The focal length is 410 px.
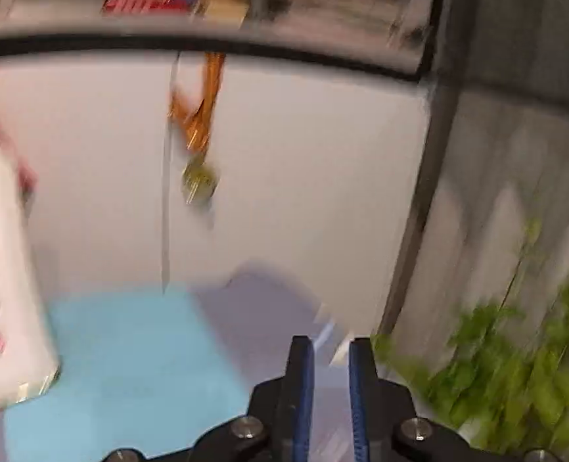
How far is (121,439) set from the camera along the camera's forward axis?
304 millimetres

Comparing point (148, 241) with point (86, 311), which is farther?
point (148, 241)

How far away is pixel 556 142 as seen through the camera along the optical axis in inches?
24.03

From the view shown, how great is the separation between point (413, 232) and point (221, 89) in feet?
1.890

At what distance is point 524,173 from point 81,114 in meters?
0.796

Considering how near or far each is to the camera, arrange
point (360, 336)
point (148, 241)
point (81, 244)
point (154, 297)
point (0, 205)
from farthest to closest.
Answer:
point (360, 336)
point (148, 241)
point (81, 244)
point (154, 297)
point (0, 205)

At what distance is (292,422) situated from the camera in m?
0.080

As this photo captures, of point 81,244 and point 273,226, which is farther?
point 273,226

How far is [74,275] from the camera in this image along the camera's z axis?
65.2 centimetres

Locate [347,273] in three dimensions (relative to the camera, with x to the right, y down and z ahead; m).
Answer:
(0.142, 0.097, 0.905)

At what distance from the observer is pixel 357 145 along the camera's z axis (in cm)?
78.0

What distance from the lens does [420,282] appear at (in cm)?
100.2

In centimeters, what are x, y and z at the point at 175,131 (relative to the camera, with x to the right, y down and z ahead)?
(-18.2, -16.4, 63.4)

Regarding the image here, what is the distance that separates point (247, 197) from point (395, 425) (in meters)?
0.668

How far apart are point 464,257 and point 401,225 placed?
6.61 inches

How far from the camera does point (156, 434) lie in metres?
0.319

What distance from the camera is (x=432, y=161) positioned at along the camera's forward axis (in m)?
0.877

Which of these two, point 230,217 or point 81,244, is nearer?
point 81,244

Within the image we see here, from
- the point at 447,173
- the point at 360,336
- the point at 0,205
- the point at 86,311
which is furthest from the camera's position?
the point at 360,336

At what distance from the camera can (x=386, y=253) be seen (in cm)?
93.2

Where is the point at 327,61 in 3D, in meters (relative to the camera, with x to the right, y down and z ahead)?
(0.074, -0.318, 0.707)

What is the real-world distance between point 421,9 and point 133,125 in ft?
2.107

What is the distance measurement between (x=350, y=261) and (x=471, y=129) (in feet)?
1.339
